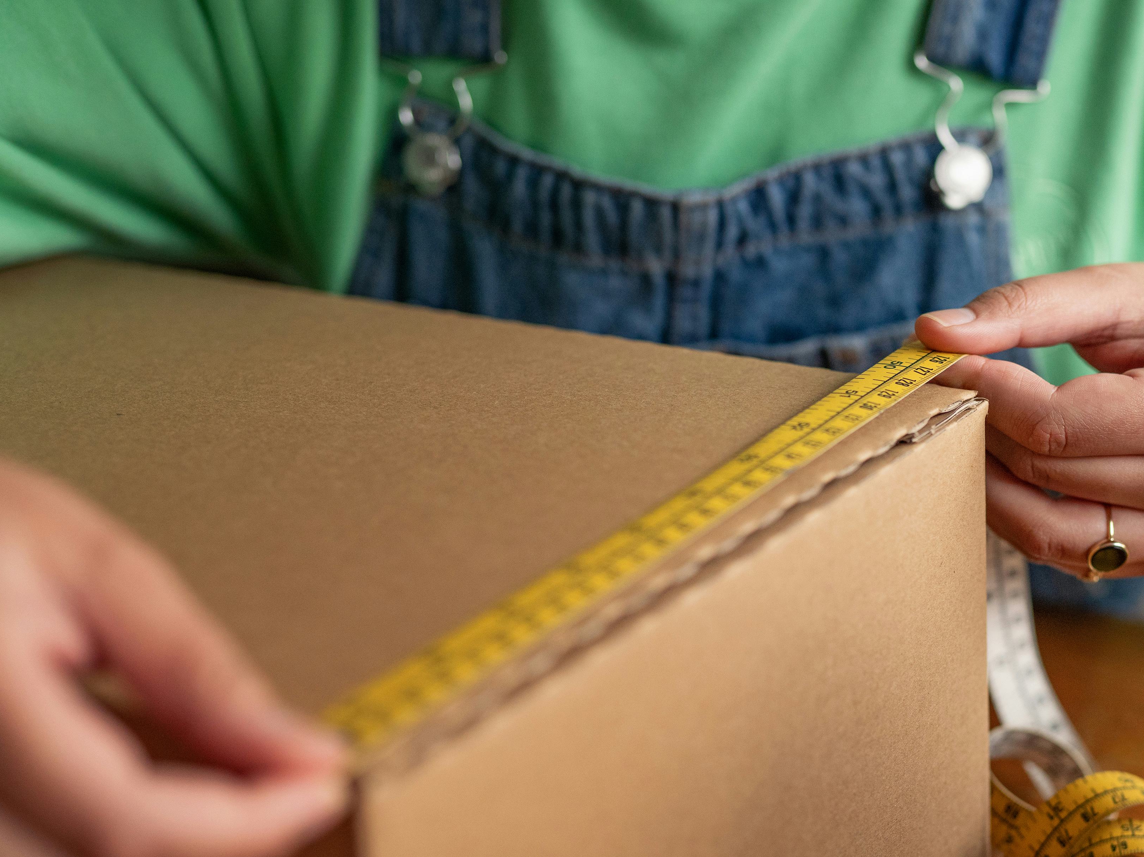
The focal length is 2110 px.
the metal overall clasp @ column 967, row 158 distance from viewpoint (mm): 806
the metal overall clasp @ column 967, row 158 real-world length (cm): 5.0
